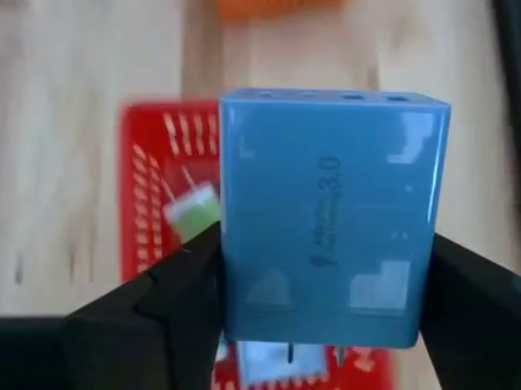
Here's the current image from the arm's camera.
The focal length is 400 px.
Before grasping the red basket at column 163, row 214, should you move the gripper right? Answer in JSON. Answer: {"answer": false}
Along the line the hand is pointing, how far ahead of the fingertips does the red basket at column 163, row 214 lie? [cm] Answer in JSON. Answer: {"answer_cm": 8.6}
